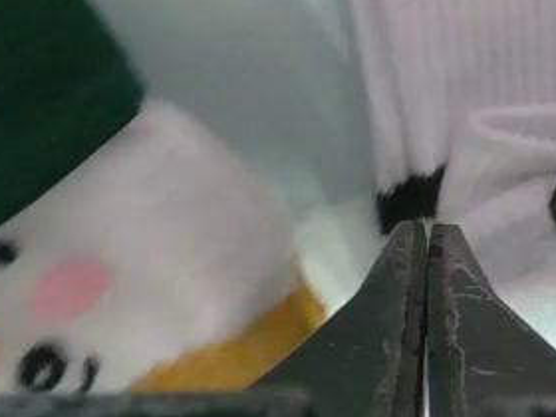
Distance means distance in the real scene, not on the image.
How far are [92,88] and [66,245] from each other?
0.92 inches

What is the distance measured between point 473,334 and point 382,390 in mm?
19

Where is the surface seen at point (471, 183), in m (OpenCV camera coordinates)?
(0.036, -0.005, 0.154)

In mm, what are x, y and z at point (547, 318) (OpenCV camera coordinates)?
(62, 26, 192)

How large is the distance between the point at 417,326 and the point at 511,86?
0.07 metres

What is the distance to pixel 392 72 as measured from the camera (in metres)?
0.15

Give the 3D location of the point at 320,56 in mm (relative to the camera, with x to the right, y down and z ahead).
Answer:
(8, -26, 147)

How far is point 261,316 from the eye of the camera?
0.14 meters

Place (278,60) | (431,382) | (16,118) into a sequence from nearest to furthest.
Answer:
(431,382), (16,118), (278,60)

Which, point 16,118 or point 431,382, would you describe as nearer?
point 431,382

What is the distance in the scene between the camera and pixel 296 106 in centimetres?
14.9

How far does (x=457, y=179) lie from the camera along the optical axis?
154 millimetres

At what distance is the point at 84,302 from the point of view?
130mm

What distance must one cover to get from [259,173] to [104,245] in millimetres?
35

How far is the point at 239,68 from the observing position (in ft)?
0.47

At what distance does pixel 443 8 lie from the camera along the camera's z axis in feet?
0.47

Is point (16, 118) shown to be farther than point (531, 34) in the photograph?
No

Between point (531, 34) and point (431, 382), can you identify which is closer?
point (431, 382)

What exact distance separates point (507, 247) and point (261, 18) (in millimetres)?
63

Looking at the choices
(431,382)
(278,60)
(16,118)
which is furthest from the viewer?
(278,60)

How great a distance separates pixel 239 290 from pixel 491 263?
52 millimetres

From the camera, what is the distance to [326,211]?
0.16 meters

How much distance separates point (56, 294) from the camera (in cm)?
12.9
